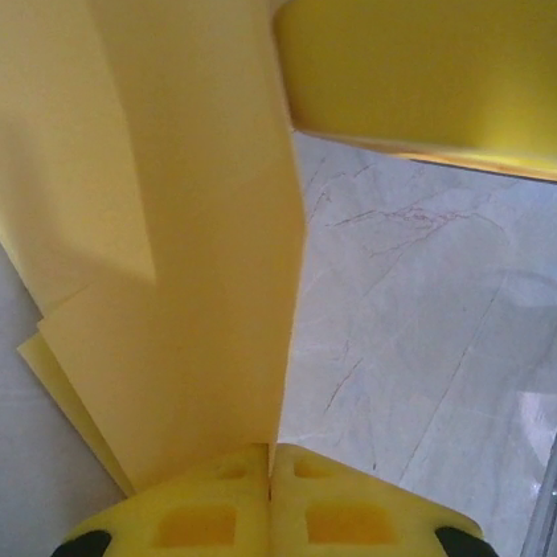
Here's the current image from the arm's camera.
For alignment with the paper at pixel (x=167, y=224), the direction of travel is left.
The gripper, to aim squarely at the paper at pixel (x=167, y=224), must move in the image up.
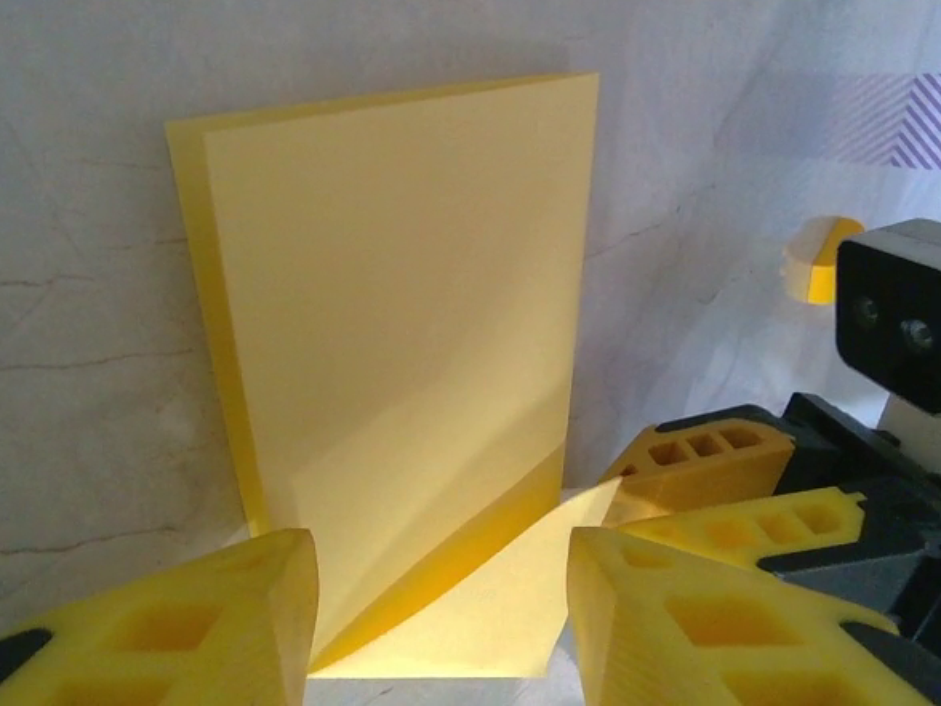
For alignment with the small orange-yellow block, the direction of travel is right.
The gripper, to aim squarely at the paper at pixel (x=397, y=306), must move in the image up.
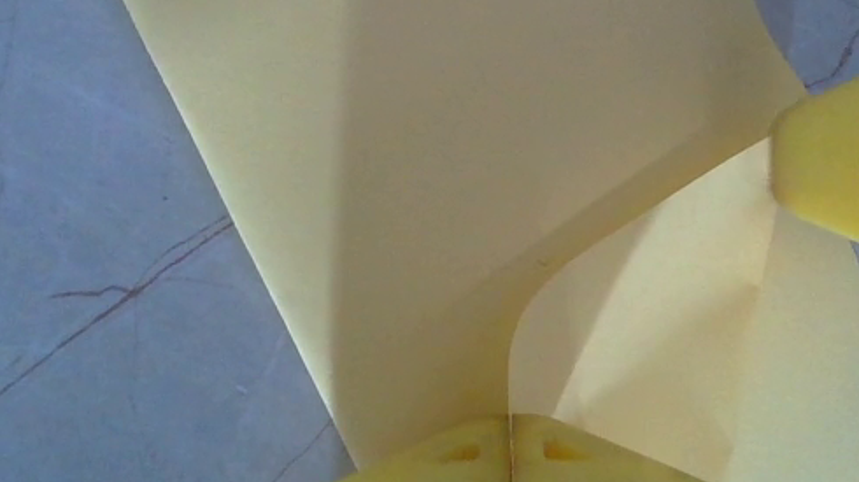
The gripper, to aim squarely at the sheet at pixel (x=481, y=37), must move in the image up.
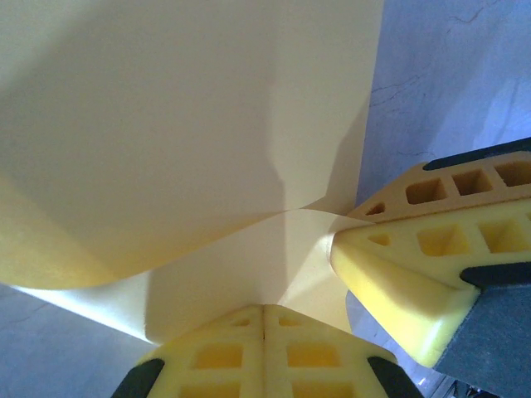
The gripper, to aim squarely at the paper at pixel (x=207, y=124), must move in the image up.
